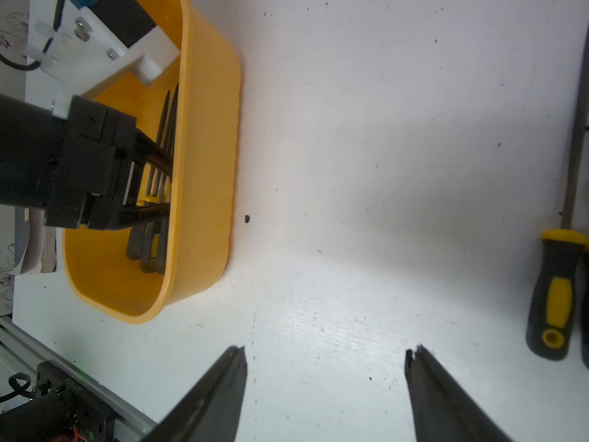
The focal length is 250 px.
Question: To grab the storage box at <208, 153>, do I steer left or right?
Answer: left

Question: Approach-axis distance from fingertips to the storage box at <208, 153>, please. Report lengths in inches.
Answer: 4.9 in

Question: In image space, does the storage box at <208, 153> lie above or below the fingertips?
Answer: above

